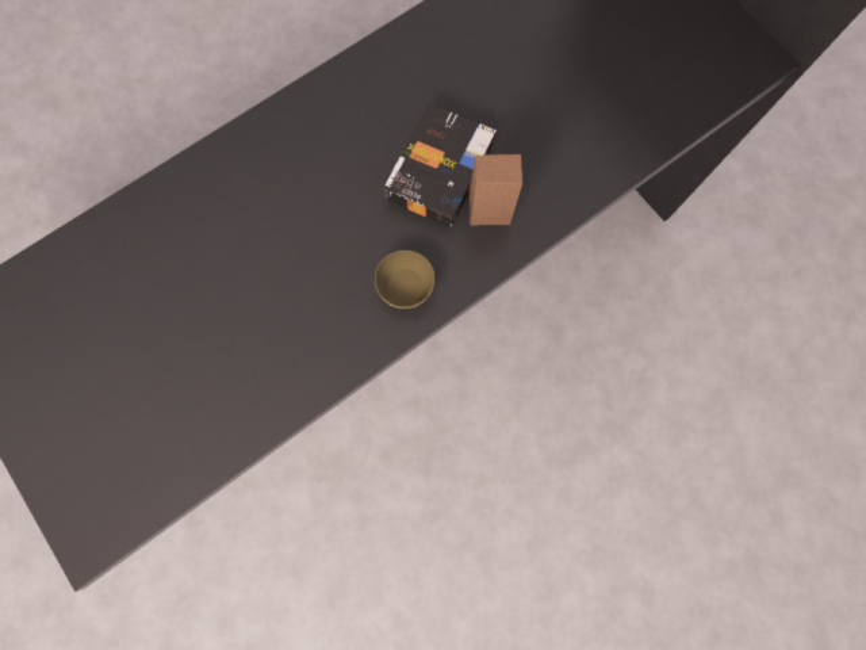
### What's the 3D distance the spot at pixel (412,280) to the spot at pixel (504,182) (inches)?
8.5 inches

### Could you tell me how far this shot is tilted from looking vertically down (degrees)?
14°

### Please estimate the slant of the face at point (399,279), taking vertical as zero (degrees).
89°

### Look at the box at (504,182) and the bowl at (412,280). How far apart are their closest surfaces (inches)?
4.0 inches

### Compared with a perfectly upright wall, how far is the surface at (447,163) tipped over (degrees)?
90°

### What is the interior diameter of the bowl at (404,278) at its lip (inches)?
3.5 inches

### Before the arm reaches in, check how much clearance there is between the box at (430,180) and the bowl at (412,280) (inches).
3.0 inches

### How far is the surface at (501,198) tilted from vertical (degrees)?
0°

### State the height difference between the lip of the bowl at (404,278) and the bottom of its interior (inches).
1.5 inches

